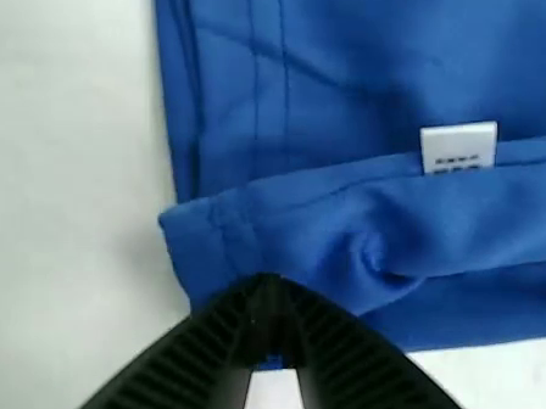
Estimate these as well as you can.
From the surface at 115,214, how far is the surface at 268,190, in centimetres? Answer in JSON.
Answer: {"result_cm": 4.6}
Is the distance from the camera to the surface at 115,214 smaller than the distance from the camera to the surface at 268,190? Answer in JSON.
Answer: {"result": false}
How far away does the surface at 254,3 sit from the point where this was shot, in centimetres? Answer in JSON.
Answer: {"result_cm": 13.0}
